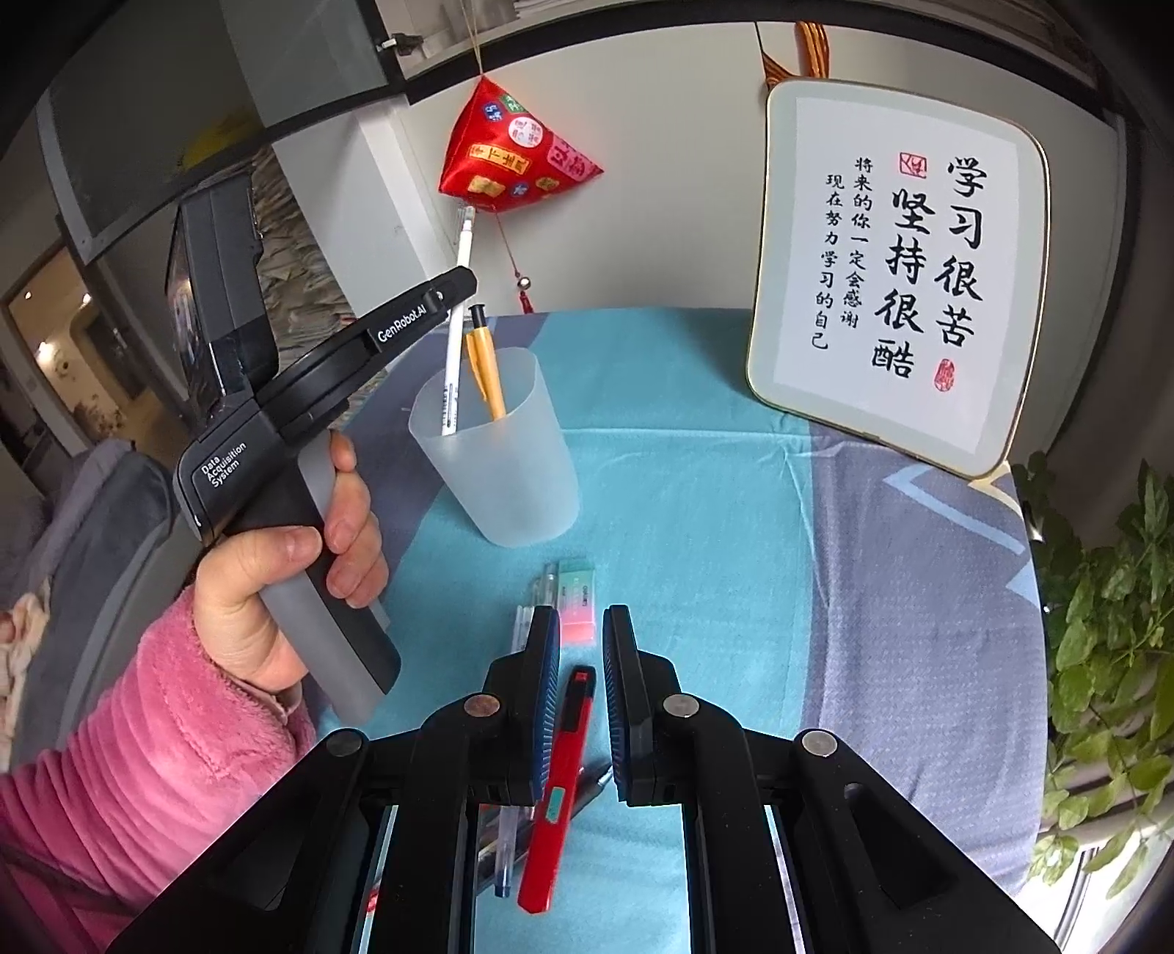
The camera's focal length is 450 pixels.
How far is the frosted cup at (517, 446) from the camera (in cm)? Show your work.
Actual size: about 6.6 cm
Endpoints: (439, 473), (561, 432)
Size in pixels = sqrt((561 - 439)^2 + (473 - 432)^2) = 129 px
Distance = focal length * actual size / size in pixels = 450 * 6.6 / 129 = 23.0 cm
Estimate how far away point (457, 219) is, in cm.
60.4
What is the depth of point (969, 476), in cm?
21.0
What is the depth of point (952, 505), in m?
0.208
